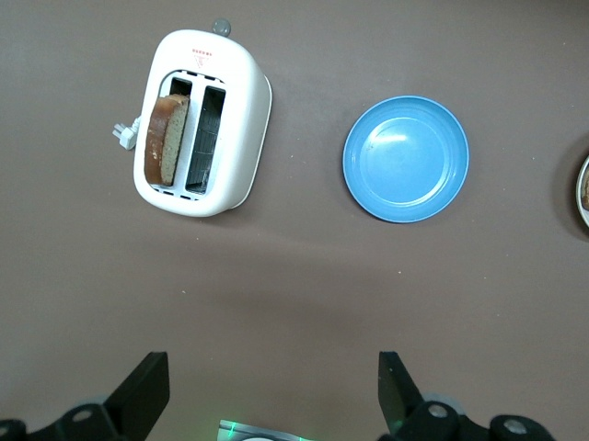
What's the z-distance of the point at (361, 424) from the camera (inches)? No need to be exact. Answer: 26 in.
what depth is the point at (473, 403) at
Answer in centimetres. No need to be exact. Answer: 65 cm.
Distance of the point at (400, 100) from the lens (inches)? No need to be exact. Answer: 22 in.
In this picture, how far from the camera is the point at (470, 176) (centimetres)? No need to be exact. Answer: 58 cm.
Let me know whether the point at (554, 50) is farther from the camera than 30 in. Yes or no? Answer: No.
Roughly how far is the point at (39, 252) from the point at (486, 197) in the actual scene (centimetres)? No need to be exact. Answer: 78 cm.
